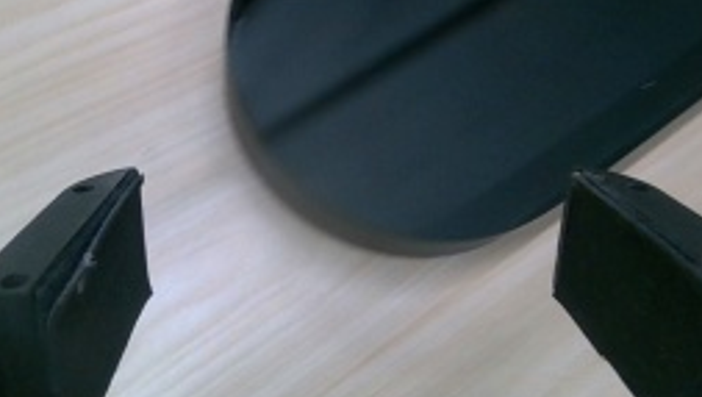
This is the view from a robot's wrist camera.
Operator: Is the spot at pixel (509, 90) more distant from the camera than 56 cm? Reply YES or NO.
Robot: NO
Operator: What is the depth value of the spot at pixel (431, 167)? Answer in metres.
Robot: 0.25 m
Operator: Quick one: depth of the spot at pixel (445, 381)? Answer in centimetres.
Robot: 22 cm
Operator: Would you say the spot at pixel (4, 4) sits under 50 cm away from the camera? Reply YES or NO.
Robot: YES
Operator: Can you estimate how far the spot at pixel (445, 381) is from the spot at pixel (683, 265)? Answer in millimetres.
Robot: 158 mm
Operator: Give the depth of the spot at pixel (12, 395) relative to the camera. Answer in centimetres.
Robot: 6 cm
